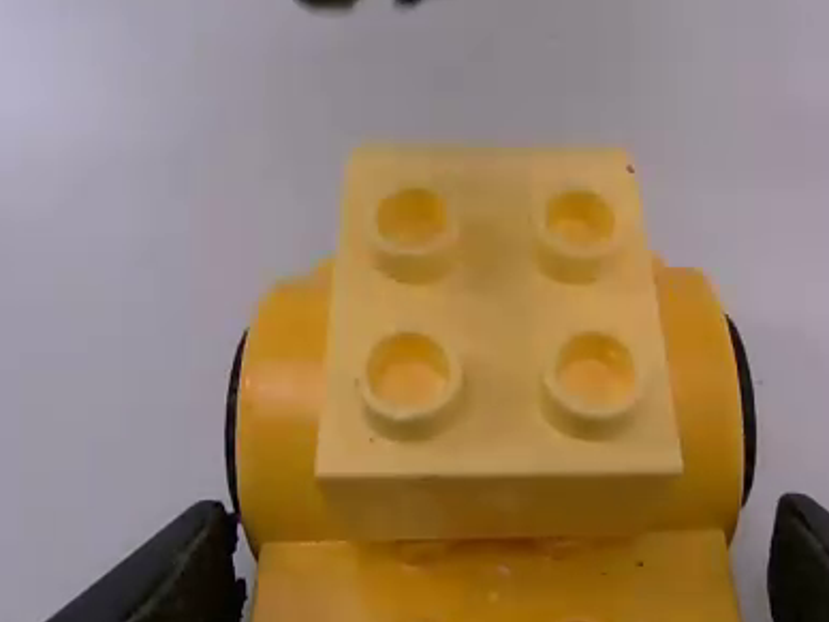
**how far up or down should you move the gripper, in its own frame, to line up on the pale yellow block located at (498,437)? Roughly is fine. Tell me briefly.**
2cm up.

**How far are the gripper fingertips from the yellow block assembly located at (498,499)? Roughly is fine. Tell me briefly.**
Approximately 2cm.

